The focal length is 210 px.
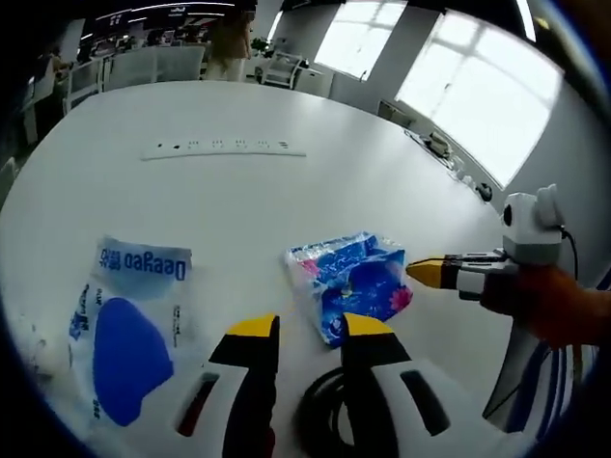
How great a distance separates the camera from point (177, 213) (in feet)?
0.616

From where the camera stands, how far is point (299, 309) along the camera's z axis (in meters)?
0.172

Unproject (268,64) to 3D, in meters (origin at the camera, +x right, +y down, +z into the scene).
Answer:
(-0.555, -2.419, 2.232)

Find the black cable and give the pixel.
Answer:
[319,445]

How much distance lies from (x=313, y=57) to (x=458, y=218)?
4138 mm

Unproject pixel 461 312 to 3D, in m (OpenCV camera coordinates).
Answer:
(0.247, 0.135, 0.232)

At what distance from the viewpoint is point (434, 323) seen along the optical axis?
204 mm

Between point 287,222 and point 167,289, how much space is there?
0.488ft

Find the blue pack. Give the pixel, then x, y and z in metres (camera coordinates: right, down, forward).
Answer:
(347, 286), at (0.039, 0.055, 0.186)

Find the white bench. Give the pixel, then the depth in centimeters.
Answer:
[286,200], 25.9 centimeters

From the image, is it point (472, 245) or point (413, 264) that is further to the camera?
point (472, 245)

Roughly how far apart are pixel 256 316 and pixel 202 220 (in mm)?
113

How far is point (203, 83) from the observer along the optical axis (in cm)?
54.7

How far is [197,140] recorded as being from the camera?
0.286 metres

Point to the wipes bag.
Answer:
(126,329)

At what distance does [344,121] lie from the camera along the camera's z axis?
642mm

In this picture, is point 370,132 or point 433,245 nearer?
point 433,245

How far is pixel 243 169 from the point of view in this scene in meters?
0.273

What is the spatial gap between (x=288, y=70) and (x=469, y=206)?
9.971 ft

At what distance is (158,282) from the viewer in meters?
0.125

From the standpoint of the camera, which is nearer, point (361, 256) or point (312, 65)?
point (361, 256)
